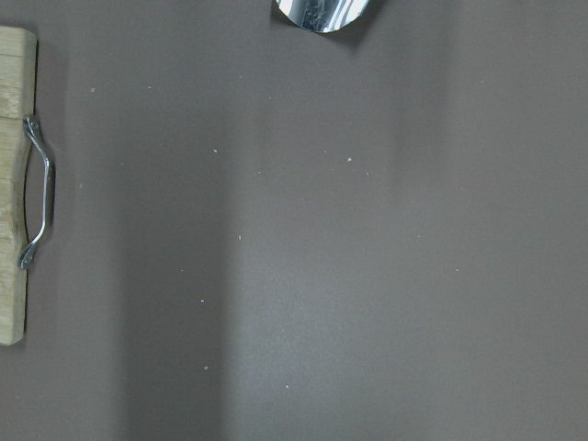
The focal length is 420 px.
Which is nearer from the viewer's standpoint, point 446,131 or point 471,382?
point 446,131

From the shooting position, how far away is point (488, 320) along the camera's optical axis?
1.104 feet

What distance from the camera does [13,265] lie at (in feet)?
1.064

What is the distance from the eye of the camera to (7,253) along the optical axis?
1.057 ft

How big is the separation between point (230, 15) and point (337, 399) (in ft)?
1.020

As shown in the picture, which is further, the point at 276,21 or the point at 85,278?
the point at 85,278

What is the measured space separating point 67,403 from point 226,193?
0.727ft

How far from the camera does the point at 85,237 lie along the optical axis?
33.6 cm

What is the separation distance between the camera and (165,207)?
1.087 ft

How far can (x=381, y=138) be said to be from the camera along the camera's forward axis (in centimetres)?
32.2

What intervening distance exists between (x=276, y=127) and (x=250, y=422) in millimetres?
240

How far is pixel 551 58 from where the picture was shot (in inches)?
12.31

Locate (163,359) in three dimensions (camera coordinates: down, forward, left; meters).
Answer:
(0.114, 0.346, 0.107)

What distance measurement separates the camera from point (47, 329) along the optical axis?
0.345m

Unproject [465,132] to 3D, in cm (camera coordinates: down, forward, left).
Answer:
(-6.5, 32.0, -12.8)

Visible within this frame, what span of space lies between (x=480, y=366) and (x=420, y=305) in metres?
0.071

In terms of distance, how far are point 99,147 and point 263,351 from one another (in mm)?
205

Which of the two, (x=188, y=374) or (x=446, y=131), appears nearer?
(x=446, y=131)

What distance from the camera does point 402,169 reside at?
0.324 metres

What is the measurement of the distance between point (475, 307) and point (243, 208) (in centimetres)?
19.9

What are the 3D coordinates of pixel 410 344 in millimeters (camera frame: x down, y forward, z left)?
(101, 340, -92)
